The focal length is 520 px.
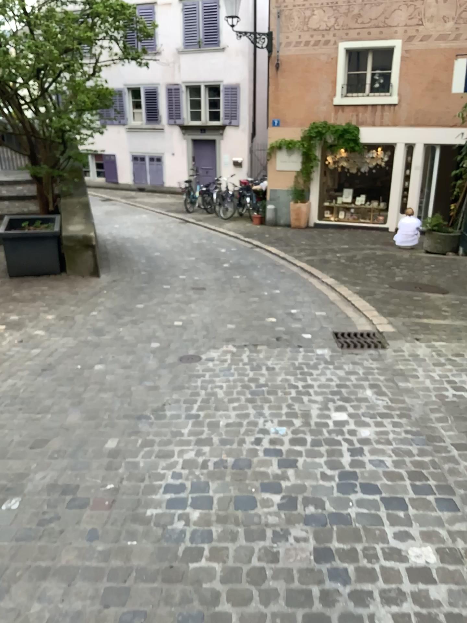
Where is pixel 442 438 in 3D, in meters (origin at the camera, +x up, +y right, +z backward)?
(-0.71, 1.13, -2.80)

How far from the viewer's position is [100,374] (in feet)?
12.2

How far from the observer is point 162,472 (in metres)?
2.54

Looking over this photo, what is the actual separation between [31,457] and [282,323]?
2.76m

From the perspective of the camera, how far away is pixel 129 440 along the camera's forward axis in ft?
9.28

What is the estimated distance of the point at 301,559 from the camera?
196 centimetres

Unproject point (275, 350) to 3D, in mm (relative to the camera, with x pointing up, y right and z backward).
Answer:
(-367, 340, -4184)

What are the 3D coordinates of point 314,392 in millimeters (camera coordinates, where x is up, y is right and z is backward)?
(-567, 529, -3398)

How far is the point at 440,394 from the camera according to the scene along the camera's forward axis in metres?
3.31

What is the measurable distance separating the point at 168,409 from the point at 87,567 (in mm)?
1294

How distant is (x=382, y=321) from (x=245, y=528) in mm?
3119

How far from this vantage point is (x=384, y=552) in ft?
6.54

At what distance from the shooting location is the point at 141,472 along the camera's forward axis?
2.54 meters

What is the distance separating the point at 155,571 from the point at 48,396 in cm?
175

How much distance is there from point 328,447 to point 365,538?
2.22ft

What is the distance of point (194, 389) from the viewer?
3473 millimetres

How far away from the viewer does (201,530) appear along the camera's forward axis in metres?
2.13

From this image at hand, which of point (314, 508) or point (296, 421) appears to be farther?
point (296, 421)

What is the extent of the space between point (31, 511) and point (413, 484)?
5.62 feet
